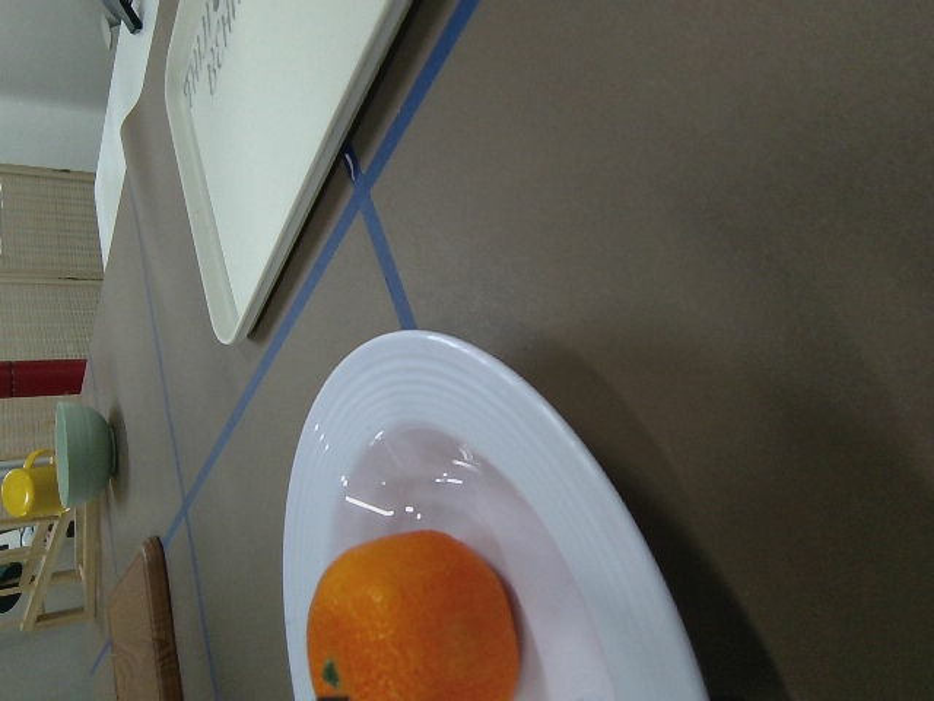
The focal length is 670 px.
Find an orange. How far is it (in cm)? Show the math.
Location: (410, 614)
Endpoints: (308, 615), (511, 615)
Size in the image = 511 - 308 = 203 px
Real size: about 6.3 cm
Depth = focal length * real size / size in the image = 670 * 6.3 / 203 = 20.8 cm
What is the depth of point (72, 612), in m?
1.122
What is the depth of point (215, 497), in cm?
51.1
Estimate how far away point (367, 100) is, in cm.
29.7
